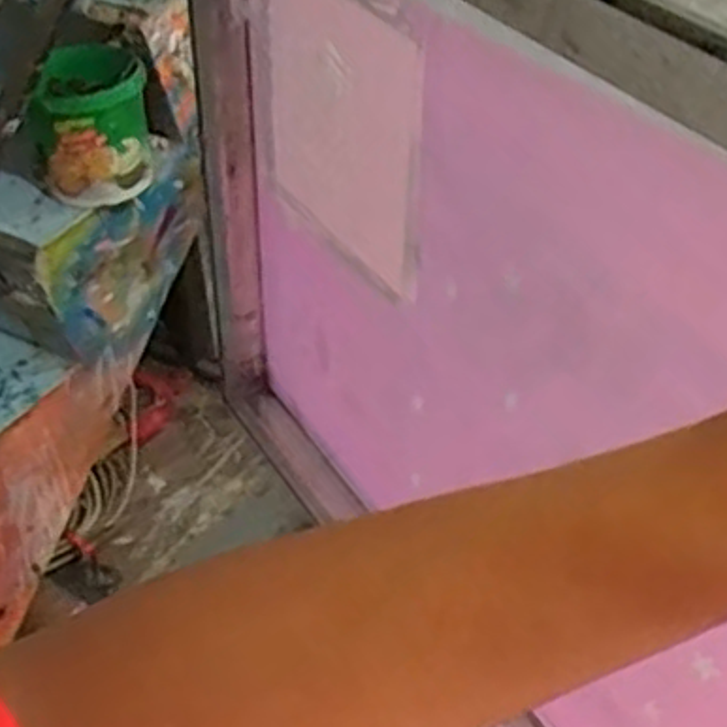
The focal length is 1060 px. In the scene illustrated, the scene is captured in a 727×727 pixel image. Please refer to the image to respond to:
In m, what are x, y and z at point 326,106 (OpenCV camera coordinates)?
(-0.021, -0.145, 0.599)

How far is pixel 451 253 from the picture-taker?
21.37 inches

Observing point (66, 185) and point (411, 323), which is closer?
point (411, 323)

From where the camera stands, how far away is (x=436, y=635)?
266 mm

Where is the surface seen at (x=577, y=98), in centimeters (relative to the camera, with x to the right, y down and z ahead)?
(8.2, -10.2, 41.4)

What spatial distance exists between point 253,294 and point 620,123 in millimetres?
424

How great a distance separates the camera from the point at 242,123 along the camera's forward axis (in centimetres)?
68.6

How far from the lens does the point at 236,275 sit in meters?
0.783

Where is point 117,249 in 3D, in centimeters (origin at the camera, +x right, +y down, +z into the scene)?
(-33.7, -15.6, 144.8)

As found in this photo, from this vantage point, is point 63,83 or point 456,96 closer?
point 456,96

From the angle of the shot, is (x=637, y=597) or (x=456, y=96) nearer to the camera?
(x=637, y=597)

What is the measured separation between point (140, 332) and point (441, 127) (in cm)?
109.1

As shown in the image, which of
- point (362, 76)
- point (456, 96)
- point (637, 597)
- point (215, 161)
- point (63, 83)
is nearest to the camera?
point (637, 597)

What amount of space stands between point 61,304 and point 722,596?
124.6 centimetres

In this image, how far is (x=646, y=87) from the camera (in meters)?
0.363

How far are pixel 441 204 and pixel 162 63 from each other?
0.973 metres

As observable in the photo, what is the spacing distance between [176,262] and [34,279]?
274 mm

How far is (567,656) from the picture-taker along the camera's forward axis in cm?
25.9

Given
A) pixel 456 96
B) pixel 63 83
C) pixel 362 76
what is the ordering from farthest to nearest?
pixel 63 83 > pixel 362 76 > pixel 456 96

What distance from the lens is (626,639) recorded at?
0.256 metres

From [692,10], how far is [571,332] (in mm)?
173

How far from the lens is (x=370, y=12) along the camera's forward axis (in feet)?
1.738

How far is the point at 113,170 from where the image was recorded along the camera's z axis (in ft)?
4.388
